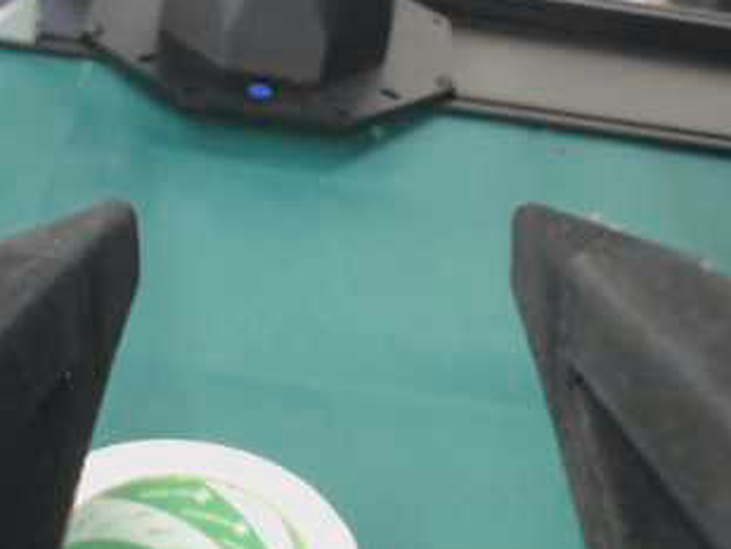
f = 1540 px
Can you tell if the spot at (611, 389) is closer to the camera than the spot at (93, 50)?
Answer: Yes
Estimate depth: the spot at (393, 164). Measure in centimetres. Reply in plain English.
Answer: 69.6 centimetres from the camera.
Calculate the distance from the spot at (393, 164) to the spot at (370, 460). Measure in centimetres. Reply in plain English.
Answer: Close to 19.8 centimetres.
Does the camera see the spot at (10, 273) from a shorter distance than the spot at (268, 502)?
Answer: Yes
Is the separation between the spot at (524, 24) and the camera under 100 centimetres?
Answer: Yes
